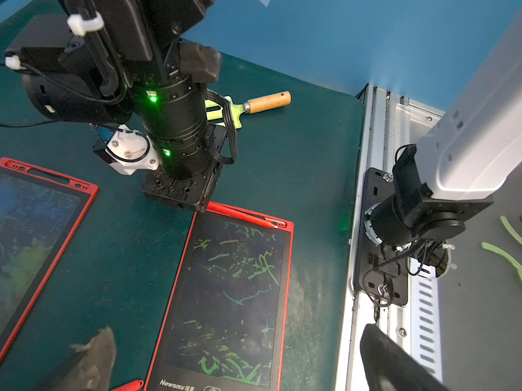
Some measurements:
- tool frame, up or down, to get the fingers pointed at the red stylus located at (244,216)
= down
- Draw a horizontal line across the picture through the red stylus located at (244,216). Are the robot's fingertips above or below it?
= below
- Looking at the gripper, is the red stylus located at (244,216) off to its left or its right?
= right
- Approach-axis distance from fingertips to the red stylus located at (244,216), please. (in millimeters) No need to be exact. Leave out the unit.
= 237
